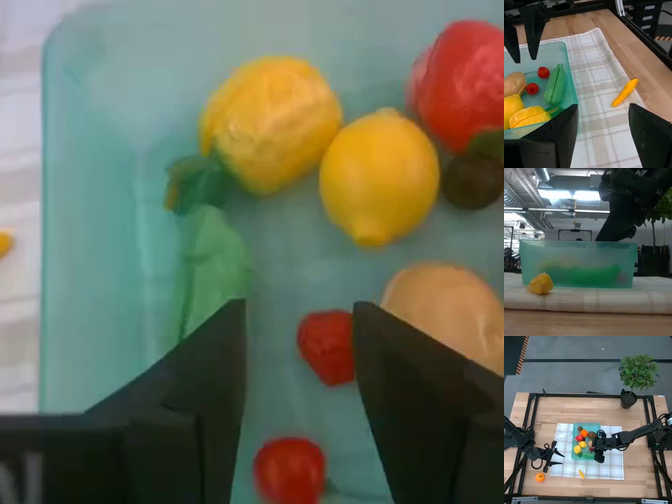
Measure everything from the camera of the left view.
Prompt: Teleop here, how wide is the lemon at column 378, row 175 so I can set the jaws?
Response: 4.5 centimetres

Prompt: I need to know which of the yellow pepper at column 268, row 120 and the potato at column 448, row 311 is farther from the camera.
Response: The yellow pepper

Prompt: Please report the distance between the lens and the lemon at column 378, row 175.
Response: 15.8 centimetres

